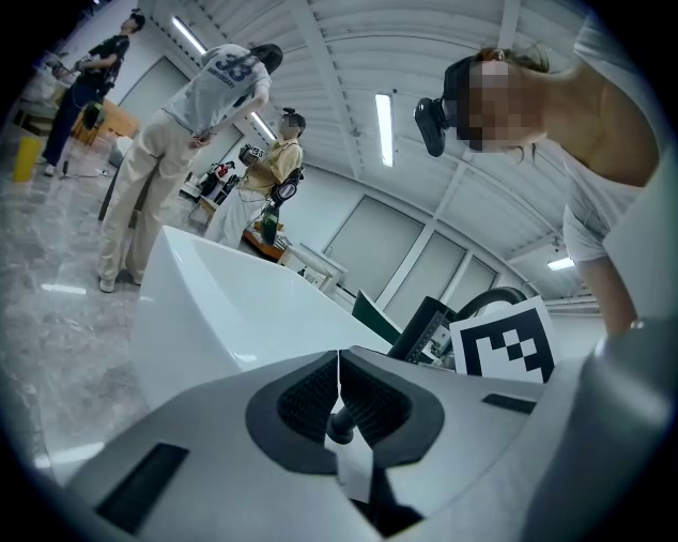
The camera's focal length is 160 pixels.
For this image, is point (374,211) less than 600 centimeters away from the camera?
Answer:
Yes.
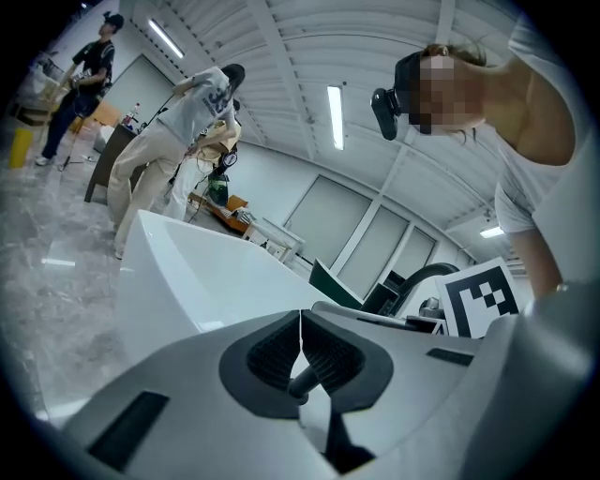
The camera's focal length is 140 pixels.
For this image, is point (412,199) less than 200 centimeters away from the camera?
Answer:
No.
